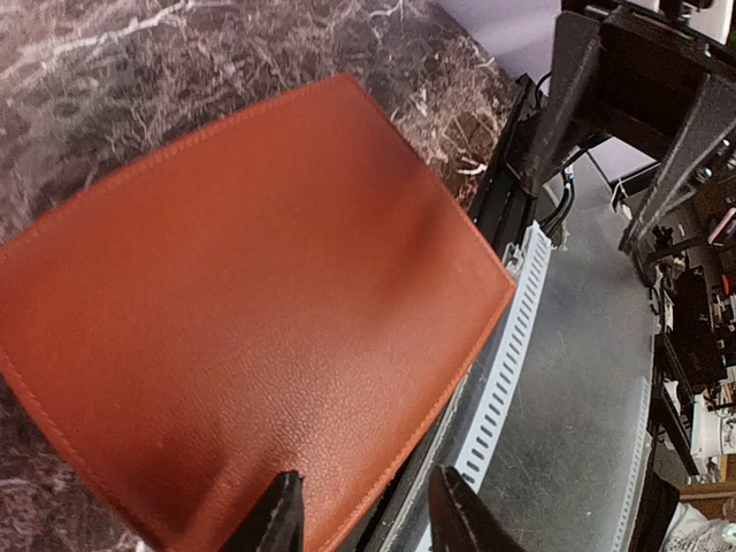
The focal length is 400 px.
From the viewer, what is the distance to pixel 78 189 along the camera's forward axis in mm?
194

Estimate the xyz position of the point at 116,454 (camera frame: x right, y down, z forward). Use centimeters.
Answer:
(-7.6, 5.6, 10.0)

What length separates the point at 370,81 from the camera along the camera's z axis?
0.360m

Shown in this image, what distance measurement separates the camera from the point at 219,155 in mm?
155

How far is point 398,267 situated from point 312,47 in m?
0.267

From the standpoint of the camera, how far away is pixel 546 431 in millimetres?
352

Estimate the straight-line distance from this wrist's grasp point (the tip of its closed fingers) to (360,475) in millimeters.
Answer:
55

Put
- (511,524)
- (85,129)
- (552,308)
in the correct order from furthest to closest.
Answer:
(552,308), (511,524), (85,129)

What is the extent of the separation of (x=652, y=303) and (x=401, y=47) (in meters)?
0.661

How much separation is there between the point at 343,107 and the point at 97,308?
159mm

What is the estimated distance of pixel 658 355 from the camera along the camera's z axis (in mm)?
593

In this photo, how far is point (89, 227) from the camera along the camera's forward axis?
0.117 metres

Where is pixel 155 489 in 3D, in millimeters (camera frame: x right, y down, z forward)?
(-65, 68, 102)

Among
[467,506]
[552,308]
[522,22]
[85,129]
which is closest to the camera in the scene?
[467,506]

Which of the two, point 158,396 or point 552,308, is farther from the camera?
point 552,308

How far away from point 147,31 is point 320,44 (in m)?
0.166

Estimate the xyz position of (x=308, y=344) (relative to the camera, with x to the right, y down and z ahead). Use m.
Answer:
(-0.019, 0.026, 0.149)

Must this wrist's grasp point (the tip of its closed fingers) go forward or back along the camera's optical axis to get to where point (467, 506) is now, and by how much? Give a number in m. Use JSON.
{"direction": "back", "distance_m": 0.023}

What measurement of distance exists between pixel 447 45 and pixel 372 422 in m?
0.512

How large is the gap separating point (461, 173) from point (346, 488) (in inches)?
13.19

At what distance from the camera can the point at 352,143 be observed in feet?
0.649

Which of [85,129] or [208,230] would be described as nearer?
[208,230]

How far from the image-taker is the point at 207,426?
0.390 ft

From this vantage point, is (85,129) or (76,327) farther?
(85,129)

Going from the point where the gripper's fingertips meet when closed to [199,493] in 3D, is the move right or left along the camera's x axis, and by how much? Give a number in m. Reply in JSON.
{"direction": "left", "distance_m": 0.055}

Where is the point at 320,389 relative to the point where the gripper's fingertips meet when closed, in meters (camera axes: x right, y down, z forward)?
(-0.017, -0.012, 0.053)

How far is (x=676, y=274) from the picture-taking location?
2.733 m
